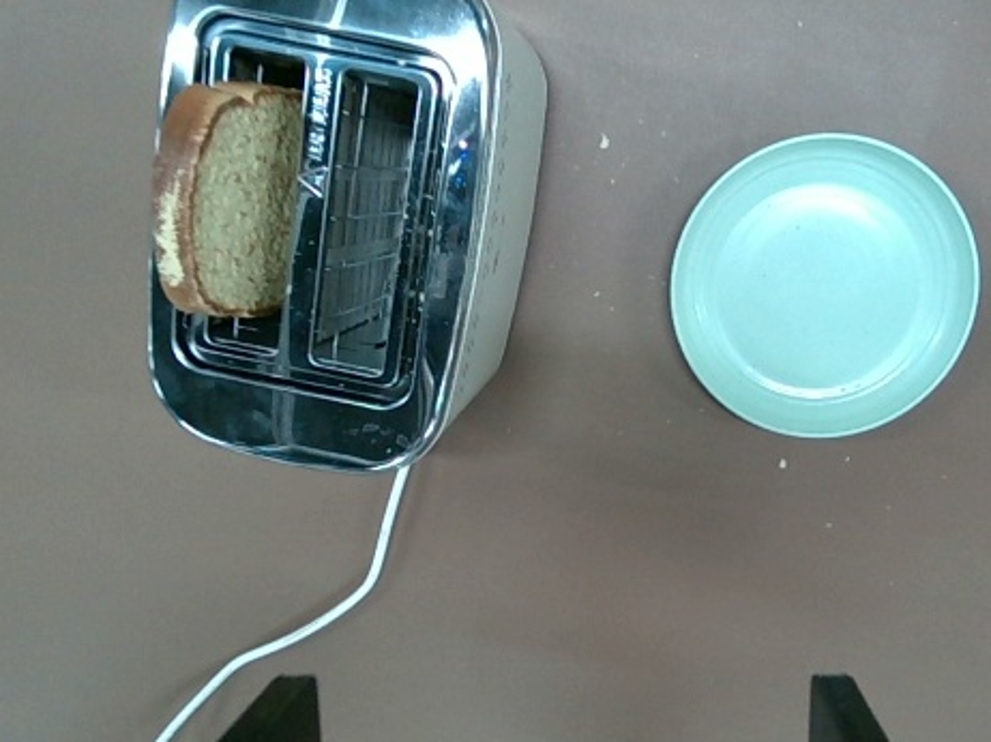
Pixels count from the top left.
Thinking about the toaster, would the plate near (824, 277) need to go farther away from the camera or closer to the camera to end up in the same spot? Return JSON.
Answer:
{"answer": "closer"}
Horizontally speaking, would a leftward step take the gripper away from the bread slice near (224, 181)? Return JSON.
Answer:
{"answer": false}
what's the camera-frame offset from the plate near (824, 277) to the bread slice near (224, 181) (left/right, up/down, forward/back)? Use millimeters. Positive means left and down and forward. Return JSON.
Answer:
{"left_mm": 307, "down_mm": -18, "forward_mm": -198}
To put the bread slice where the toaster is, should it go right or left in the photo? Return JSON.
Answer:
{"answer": "right"}
